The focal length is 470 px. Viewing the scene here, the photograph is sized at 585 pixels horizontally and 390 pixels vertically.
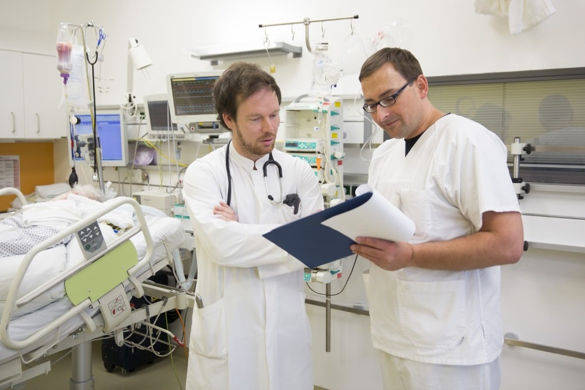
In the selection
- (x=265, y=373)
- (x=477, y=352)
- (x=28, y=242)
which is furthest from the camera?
(x=28, y=242)

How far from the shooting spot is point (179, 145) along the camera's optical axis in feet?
12.0

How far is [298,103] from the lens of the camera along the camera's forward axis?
2520 millimetres

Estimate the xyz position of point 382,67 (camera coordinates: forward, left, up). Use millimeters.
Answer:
(1352, -258, 366)

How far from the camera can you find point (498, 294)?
4.46ft

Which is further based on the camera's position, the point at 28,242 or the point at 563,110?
the point at 563,110

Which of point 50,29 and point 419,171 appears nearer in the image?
point 419,171

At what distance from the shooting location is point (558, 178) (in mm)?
2289

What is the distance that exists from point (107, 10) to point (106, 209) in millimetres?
3038

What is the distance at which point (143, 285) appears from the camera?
7.85ft

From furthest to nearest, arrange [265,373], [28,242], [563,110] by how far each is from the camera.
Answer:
1. [563,110]
2. [28,242]
3. [265,373]

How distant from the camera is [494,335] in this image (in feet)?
4.29

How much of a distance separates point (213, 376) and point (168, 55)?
283 cm

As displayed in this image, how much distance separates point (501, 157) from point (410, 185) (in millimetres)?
253

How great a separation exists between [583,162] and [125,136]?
3.18 meters

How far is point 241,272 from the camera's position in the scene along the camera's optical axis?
1578 mm

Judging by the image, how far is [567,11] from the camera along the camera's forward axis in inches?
84.8

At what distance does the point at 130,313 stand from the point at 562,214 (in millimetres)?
2047

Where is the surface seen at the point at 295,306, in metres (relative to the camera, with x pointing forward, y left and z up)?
(1.62, -0.01, -0.38)

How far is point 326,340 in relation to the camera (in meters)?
2.73

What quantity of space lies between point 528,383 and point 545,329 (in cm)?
30

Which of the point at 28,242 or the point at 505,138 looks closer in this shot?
the point at 28,242

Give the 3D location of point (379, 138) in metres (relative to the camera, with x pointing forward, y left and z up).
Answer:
(2.76, -0.51, 0.33)
